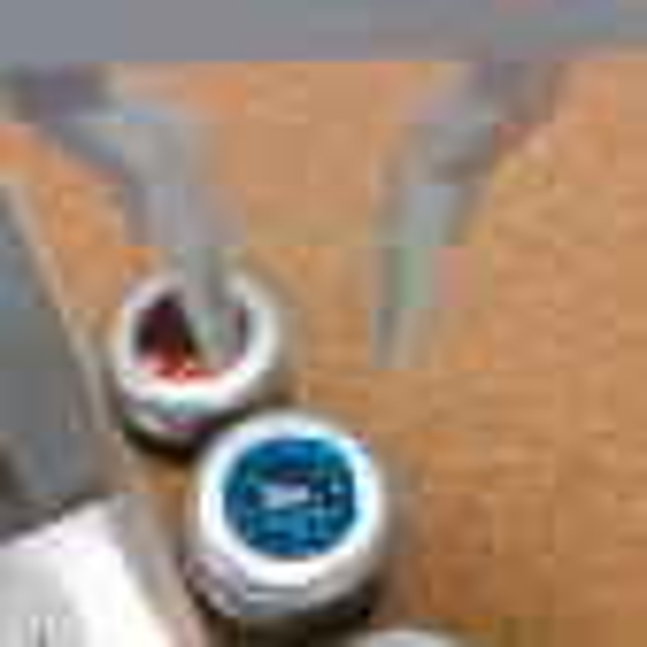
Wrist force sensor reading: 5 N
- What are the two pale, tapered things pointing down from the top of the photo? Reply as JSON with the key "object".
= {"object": "gripper fingers"}
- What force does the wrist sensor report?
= The wrist sensor reports a force of 5 N.
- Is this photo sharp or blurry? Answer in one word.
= Blurry
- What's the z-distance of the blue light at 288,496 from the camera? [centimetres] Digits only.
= 25.3
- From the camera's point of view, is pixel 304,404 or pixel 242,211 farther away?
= pixel 242,211
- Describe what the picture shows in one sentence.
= Two gripper fingers reach down over a speckled brown surface with round silver-rimmed objects, one with a red centre and one with a blue centre, beside a grey structure on the left.
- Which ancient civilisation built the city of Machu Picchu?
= Machu Picchu was built by the Inca civilisation.
